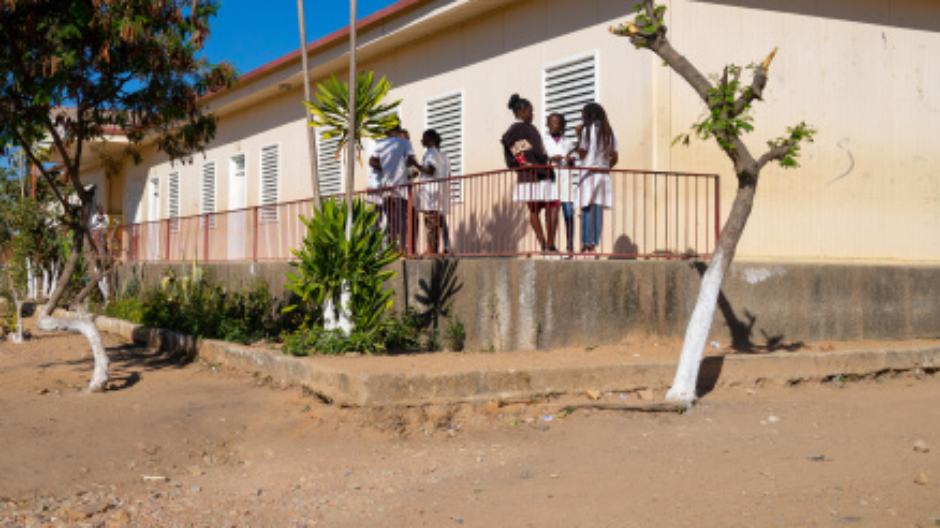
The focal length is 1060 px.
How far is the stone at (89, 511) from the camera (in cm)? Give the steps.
Endpoints: (65, 512), (108, 508)
Physical size ≈ 25.7 cm
Apparent size = sqrt((108 - 65)^2 + (512 - 508)^2) = 43 px
Depth = focal length * physical size / apparent size = 1060 * 25.7 / 43 = 633.5 cm
